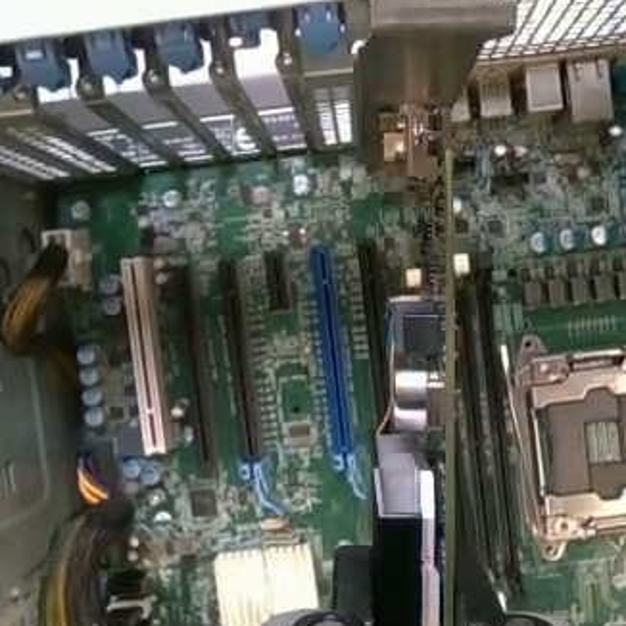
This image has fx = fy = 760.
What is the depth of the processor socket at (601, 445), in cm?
33.9
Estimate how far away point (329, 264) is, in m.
0.331
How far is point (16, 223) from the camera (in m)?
0.314
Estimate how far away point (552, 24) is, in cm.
25.9
